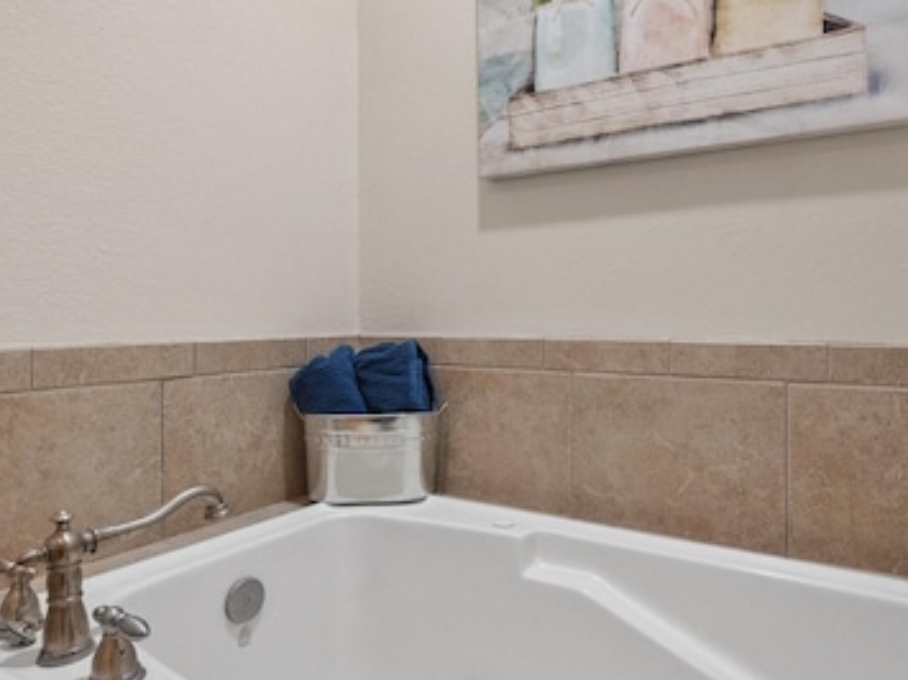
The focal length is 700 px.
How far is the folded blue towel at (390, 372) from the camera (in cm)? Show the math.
Opposite edges: (355, 377), (432, 377)
Actual size ≈ 15.5 cm
Size in pixels = 432 - 355 = 77 px
Distance from the camera = focal length · actual size / size in pixels = 700 · 15.5 / 77 = 140.9 cm
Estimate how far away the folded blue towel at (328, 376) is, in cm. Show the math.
Opposite edges: (288, 389), (361, 389)
Actual size ≈ 14.2 cm
Size in pixels = 361 - 288 = 73 px
Distance from the camera = focal length · actual size / size in pixels = 700 · 14.2 / 73 = 136.2 cm
